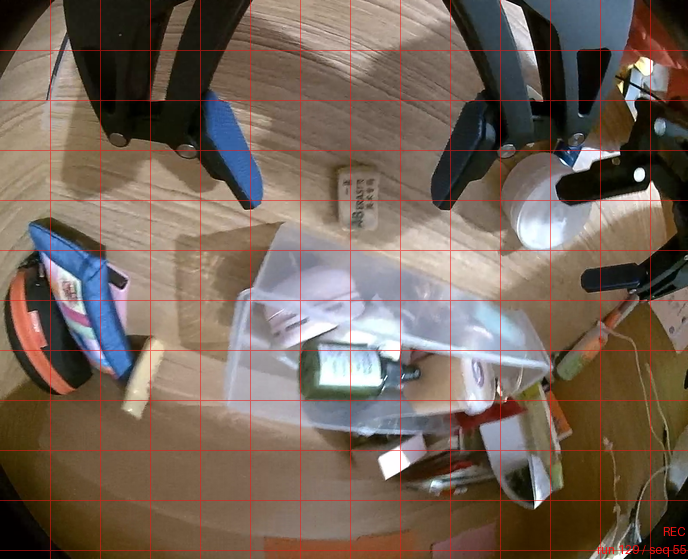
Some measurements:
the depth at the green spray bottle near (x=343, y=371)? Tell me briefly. Depth: 160 mm.
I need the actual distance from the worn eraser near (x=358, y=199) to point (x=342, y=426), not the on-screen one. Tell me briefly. roughly 210 mm
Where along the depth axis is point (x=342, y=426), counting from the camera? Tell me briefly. 230 mm or so.
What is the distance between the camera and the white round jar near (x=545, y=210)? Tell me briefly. The camera is 127 mm from the white round jar near (x=545, y=210).
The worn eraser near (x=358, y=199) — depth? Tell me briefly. About 150 mm.
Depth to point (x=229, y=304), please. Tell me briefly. I'd estimate 219 mm.
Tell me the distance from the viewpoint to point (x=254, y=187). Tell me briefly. It's 104 mm away.
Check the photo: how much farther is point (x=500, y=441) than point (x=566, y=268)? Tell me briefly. Estimated 48 mm.
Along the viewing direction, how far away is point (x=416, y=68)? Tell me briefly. That's 108 mm.
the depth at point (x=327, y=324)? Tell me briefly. 144 mm.
